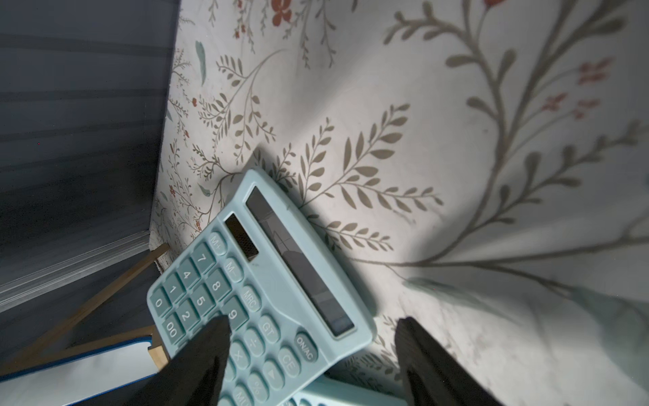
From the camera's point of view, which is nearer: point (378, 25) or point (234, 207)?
point (378, 25)

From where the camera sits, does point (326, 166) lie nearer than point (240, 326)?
yep

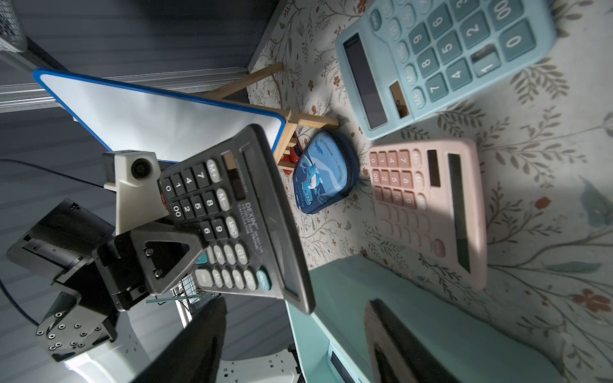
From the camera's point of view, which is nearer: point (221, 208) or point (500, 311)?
point (221, 208)

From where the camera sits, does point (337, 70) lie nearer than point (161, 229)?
nope

